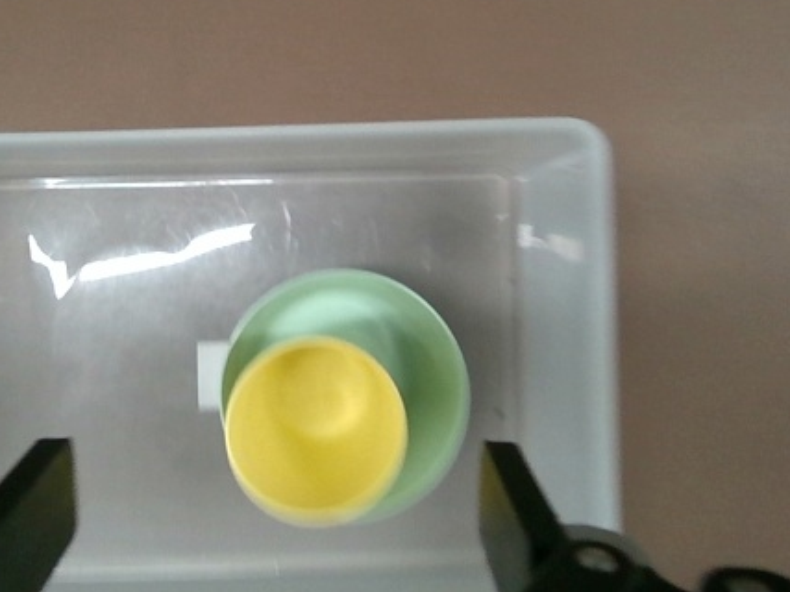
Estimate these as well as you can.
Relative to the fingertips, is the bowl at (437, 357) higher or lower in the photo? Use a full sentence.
In the photo, the bowl at (437, 357) appears higher than the fingertips.
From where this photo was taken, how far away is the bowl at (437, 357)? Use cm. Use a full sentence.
As far as I can tell, the bowl at (437, 357) is 34.1 centimeters from the camera.
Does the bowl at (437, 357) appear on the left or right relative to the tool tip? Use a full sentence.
To reach the bowl at (437, 357), the hand has to go right.
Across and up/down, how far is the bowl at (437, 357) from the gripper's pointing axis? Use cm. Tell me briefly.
Shift 6.5 centimeters right and 2.0 centimeters down.
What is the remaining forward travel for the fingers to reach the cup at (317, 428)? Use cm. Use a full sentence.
The along-axis distance from the fingertips to the cup at (317, 428) works out to 14.7 centimeters.
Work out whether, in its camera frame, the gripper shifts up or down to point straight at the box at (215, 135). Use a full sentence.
To face the box at (215, 135) head-on, the arm should shift in its camera frame up.
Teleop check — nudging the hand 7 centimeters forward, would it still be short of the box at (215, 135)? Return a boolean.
true
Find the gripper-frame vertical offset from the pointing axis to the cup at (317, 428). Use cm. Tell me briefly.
Go 4.3 centimeters down.
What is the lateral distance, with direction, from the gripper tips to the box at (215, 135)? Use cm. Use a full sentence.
Relative to the jaws, the side-to-side position of the box at (215, 135) is 3.3 centimeters left.
